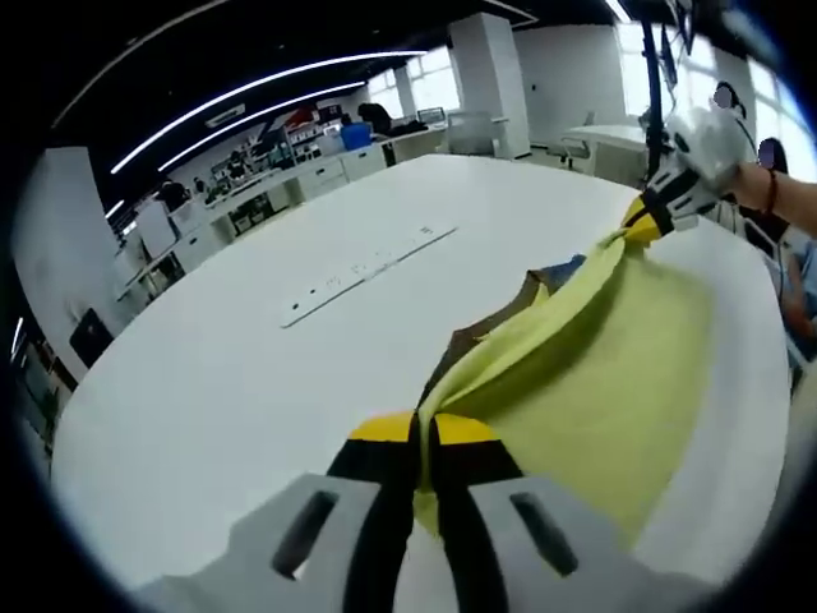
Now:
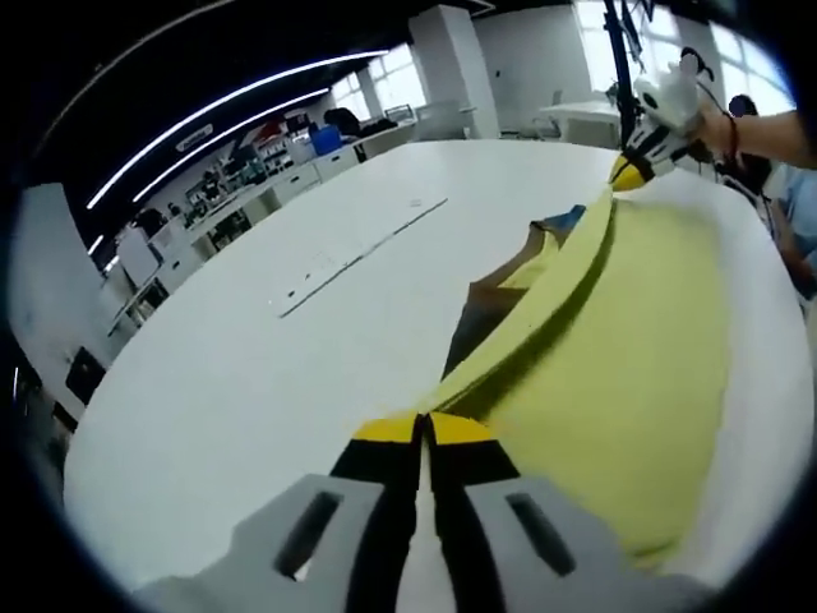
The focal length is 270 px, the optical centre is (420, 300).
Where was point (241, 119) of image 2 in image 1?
[273, 103]
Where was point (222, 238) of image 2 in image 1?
[243, 217]
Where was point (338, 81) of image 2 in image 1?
[375, 75]
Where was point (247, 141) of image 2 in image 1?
[277, 124]
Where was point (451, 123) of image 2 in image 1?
[481, 133]
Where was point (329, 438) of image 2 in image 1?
[312, 452]
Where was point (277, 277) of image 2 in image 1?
[283, 286]
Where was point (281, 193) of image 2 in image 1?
[305, 183]
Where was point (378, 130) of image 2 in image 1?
[408, 132]
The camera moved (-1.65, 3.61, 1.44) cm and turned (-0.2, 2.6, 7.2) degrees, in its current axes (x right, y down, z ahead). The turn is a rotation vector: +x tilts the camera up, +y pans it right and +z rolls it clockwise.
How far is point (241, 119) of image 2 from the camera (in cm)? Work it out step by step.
In image 1: (273, 103)
Lens distortion: too large to triangulate
Depth ≈ 406.0 cm
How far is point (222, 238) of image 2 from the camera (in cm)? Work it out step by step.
In image 1: (243, 217)
Lens distortion: too large to triangulate
Depth ≈ 351.4 cm
